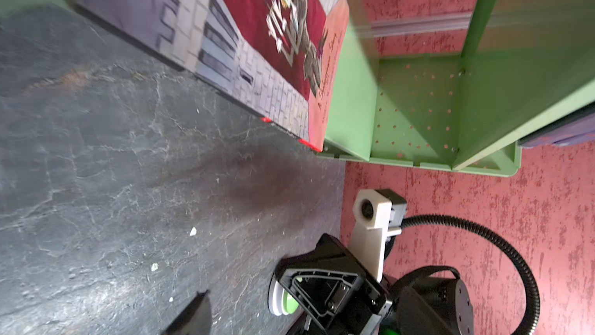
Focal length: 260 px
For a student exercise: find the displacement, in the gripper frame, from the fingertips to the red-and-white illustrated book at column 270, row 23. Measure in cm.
2.0 centimetres to the left, 8.2 centimetres up, 10.5 centimetres forward

